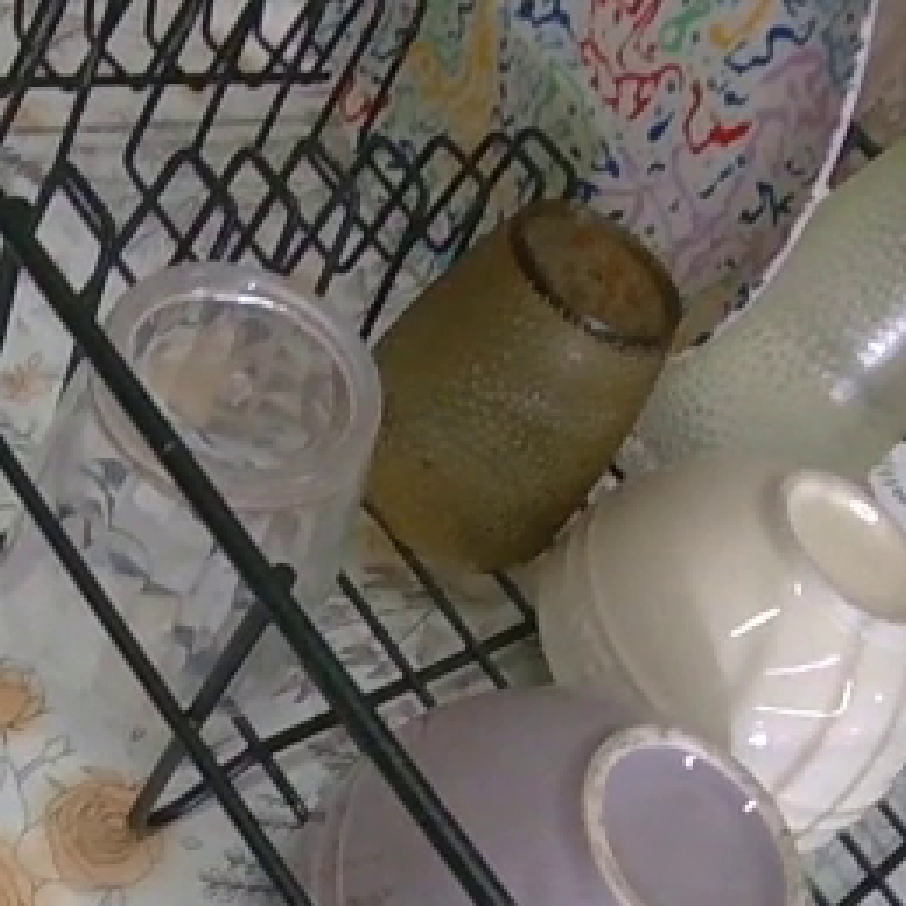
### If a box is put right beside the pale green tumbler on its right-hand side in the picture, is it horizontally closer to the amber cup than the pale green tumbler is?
no

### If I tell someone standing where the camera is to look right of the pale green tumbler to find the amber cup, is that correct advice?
no

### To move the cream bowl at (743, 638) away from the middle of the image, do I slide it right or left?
right

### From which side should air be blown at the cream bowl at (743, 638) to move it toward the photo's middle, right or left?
right

